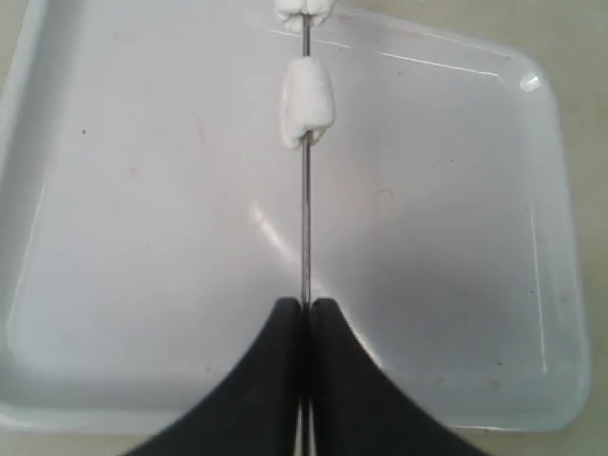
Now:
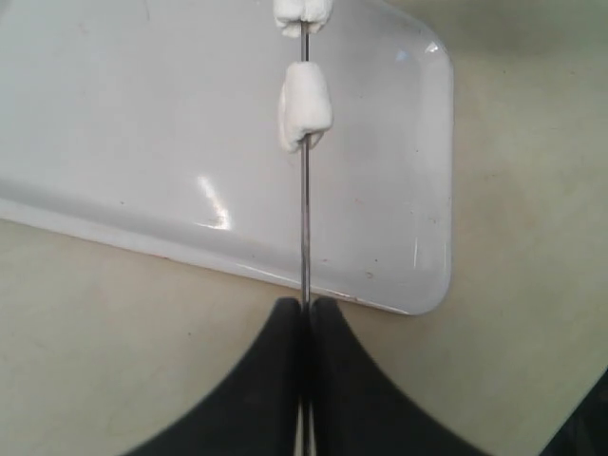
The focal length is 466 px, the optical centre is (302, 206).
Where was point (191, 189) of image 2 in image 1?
hidden
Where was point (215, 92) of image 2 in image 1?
[295, 205]
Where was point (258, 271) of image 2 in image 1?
hidden
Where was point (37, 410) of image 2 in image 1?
out of view
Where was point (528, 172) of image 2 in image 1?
out of view
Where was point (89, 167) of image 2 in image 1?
[178, 339]
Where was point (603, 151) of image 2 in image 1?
out of view
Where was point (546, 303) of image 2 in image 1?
out of view
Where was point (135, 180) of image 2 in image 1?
[228, 341]
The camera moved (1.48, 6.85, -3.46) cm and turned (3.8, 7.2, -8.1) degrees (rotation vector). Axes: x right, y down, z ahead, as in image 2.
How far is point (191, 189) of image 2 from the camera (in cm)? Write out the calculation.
Same point in image 1: hidden, so can't triangulate
Estimated depth ≈ 21.6 cm
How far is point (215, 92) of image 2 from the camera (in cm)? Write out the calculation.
Same point in image 1: (295, 205)
Lens distortion: small
With the camera's turn undone = (295, 205) rotated by (-3.8, -7.2, 8.1) degrees = (234, 231)
Parallax in y = 231 − 92 = 139 px
Pixels from centre = 231 − 206 = 25 px
Depth = (focal length × move down − pixels from centre × move ahead) / parallax = (466 × 6.85 − 25 × (-3.46)) / 139 = (3192.1 − (-86.5)) / 139 = 3278.6 / 139 = 23.6 cm
